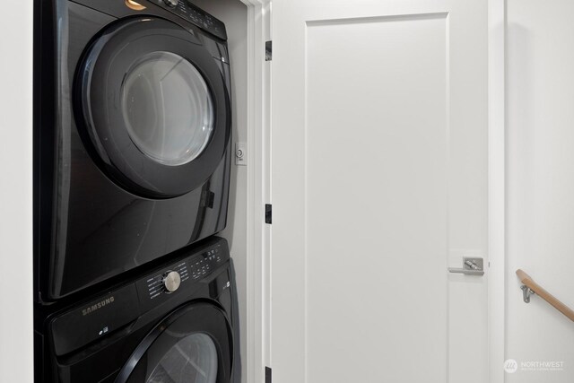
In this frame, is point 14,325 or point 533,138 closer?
point 14,325

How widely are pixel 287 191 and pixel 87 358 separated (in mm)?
956

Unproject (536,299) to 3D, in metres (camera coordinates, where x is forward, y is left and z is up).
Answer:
(1.47, -1.00, -0.43)

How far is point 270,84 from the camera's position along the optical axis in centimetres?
153

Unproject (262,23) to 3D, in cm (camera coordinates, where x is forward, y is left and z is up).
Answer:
(151, 10, 69)

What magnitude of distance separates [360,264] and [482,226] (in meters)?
0.48

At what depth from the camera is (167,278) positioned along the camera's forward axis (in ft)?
3.29

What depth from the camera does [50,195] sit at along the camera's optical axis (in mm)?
678

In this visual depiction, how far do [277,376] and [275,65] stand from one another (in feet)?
4.31

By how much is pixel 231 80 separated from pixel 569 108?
1334 mm

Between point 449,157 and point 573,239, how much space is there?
59 centimetres

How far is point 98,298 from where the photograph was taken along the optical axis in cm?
81

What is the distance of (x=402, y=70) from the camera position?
4.69 ft

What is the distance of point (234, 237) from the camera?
1.57 m

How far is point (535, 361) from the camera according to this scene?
1475 millimetres

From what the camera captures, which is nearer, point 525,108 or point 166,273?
point 166,273

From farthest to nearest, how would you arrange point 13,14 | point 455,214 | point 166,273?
point 455,214 → point 166,273 → point 13,14

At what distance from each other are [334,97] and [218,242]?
28.8 inches

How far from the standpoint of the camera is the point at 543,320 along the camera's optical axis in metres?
1.47

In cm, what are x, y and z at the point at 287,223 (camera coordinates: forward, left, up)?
(156, 0, -14)

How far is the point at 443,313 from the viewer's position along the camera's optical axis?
4.72 feet

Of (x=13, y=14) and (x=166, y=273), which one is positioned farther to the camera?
(x=166, y=273)

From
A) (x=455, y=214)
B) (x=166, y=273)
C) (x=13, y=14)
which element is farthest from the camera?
(x=455, y=214)
